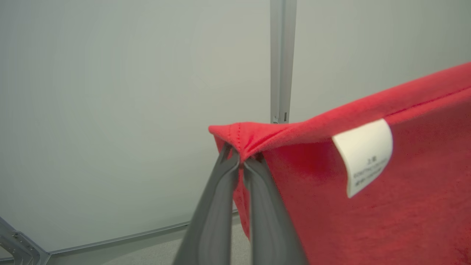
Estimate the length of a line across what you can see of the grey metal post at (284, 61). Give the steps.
Actual size ≈ 7.0 cm
Edges: (270, 61), (293, 61)
Size in the image = 293 − 270 = 23 px
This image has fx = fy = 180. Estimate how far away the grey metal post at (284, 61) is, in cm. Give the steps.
Depth = focal length × actual size / size in the image = 180 × 7.0 / 23 = 54.8 cm
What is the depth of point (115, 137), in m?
0.523
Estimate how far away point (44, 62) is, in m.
0.397
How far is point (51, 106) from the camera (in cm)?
44.5
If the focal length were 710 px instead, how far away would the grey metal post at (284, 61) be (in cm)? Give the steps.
Depth = focal length × actual size / size in the image = 710 × 7.0 / 23 = 216.1 cm
